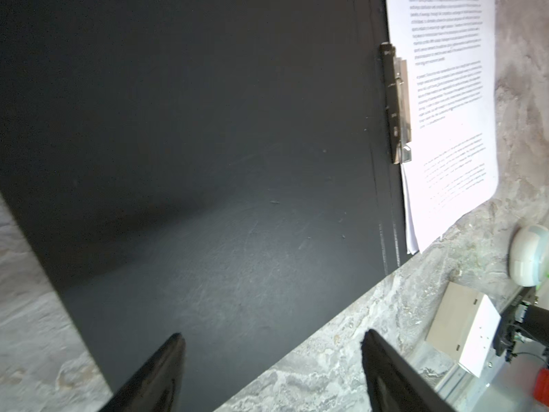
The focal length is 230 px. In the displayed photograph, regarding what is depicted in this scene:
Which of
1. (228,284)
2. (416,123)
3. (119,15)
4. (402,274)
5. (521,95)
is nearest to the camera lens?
(119,15)

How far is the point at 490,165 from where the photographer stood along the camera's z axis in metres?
0.333

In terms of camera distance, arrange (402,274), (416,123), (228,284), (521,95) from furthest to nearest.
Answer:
(521,95), (402,274), (416,123), (228,284)

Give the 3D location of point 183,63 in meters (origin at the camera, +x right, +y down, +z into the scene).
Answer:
(-0.050, -0.073, 0.128)

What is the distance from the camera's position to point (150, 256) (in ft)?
0.421

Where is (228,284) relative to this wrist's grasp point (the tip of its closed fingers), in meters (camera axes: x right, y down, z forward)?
(-0.030, -0.004, 0.061)

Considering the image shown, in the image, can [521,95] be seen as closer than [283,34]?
No

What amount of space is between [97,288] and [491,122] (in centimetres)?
46.8

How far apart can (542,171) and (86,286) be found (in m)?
0.751

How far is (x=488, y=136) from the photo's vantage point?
32.3cm

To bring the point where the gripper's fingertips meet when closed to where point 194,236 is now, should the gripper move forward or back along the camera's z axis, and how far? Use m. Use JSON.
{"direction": "forward", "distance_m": 0.047}

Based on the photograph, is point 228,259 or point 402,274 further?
point 402,274

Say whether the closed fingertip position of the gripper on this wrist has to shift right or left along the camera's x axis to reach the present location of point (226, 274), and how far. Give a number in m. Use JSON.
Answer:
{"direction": "left", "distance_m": 0.031}

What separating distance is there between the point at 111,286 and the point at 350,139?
191 mm

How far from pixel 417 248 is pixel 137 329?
0.912 ft

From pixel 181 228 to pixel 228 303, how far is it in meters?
0.058

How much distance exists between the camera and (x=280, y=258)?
173 mm

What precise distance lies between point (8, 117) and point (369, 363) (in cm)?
17.3

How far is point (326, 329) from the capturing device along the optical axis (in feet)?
0.678

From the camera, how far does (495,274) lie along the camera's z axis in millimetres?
409

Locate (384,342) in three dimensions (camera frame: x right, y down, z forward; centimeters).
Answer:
(4.0, 4.6, 8.2)

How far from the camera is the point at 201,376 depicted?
15.1 centimetres

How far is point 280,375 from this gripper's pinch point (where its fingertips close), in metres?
0.120

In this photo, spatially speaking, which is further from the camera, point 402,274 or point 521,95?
point 521,95

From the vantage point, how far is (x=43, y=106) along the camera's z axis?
102 millimetres

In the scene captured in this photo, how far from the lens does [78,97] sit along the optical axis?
10.7 centimetres

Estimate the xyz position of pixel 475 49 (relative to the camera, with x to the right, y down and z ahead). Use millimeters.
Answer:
(241, -175, 282)
